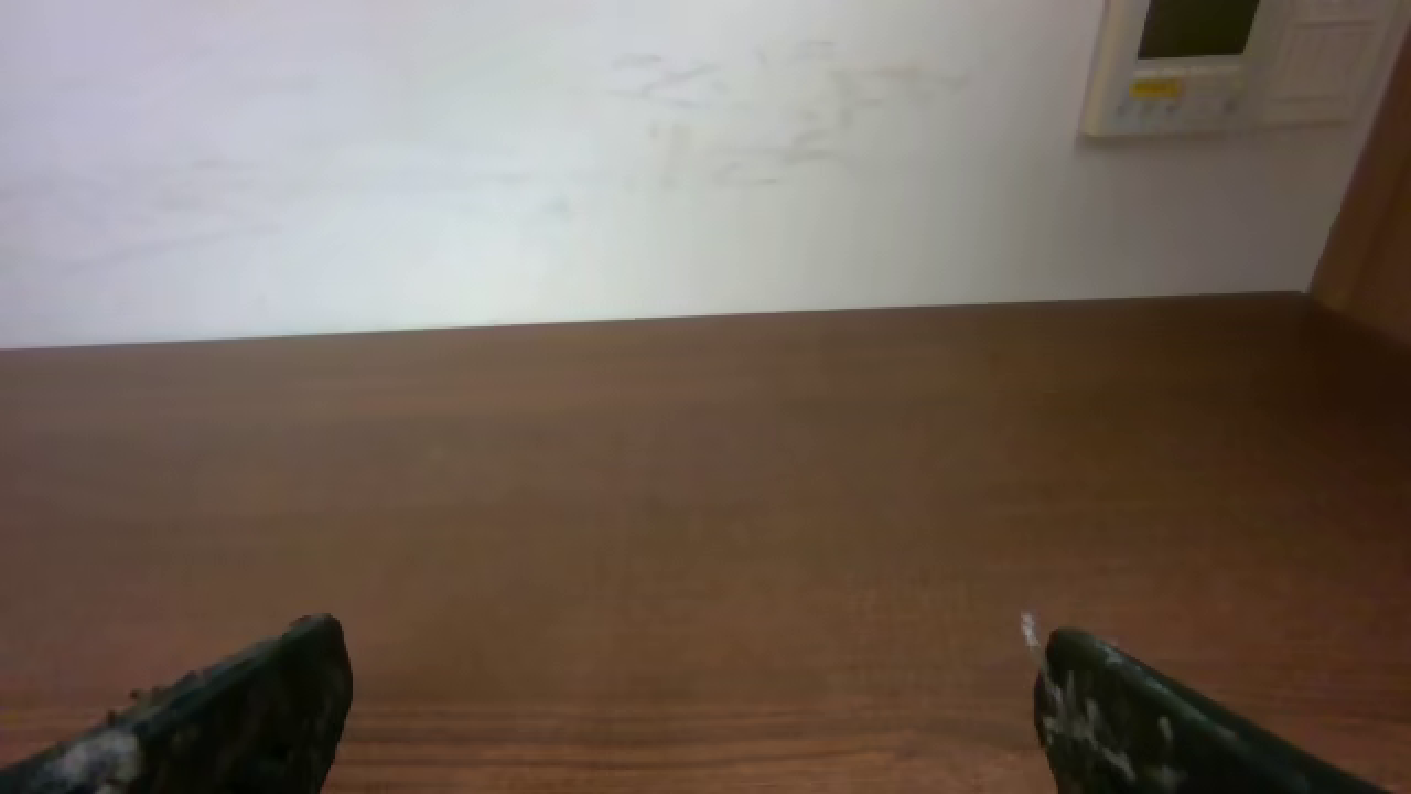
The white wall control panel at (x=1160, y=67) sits 535 mm from the camera.
